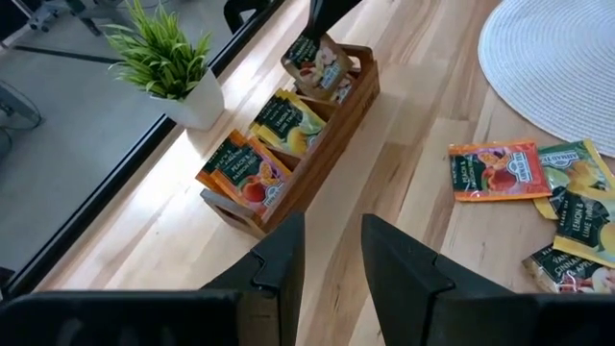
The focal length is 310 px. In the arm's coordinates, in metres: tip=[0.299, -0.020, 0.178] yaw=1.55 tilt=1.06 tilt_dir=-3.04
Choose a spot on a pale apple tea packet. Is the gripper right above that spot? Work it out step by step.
Pale apple tea packet: pixel (571, 160)
Going straight down, the gripper lands at: (374, 343)
Gap right in the image ≈ 0.195 m
Gap up in the image ≈ 0.132 m
Image right, in the arm's axes = (cos(yaw), sin(yaw)) = (cos(1.55), sin(1.55)) = (0.021, 1.000)
Image up, in the arm's axes = (-sin(yaw), cos(yaw)) = (-1.000, 0.021)
Move = gap right × image right + gap up × image up = 0.195 × (0.021, 1.000) + 0.132 × (-1.000, 0.021) = (-0.128, 0.198) m
New position = tip + move = (0.299, -0.020) + (-0.128, 0.198) = (0.171, 0.178) m
Length of the move = √((-0.128)² + 0.198²) = 0.236 m
Lined up (within 0.02 m)? 0.236 ≥ 0.02, so no
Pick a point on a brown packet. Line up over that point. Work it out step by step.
Brown packet: pixel (317, 62)
Going straight down, the gripper lands at: (374, 343)
Gap right in the image ≈ -0.020 m
Gap up in the image ≈ 0.261 m
Image right, in the arm's axes = (cos(yaw), sin(yaw)) = (cos(1.55), sin(1.55)) = (0.021, 1.000)
Image up, in the arm's axes = (-sin(yaw), cos(yaw)) = (-1.000, 0.021)
Move = gap right × image right + gap up × image up = -0.020 × (0.021, 1.000) + 0.261 × (-1.000, 0.021) = (-0.261, -0.015) m
New position = tip + move = (0.299, -0.020) + (-0.261, -0.015) = (0.038, -0.035) m
Length of the move = √((-0.261)² + (-0.015)²) = 0.261 m
Lined up before the move (within 0.02 m)? 0.261 ≥ 0.02, so no
